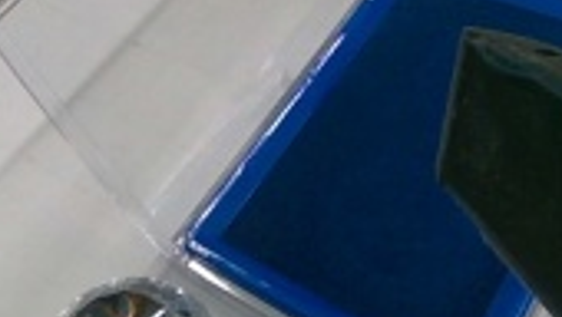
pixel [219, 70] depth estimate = 0.211 meters
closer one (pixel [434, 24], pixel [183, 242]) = pixel [183, 242]
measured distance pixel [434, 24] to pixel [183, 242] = 0.107 meters
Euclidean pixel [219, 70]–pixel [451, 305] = 0.088 meters
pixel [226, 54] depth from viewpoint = 0.211 meters
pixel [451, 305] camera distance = 0.187 meters
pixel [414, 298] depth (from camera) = 0.188 meters
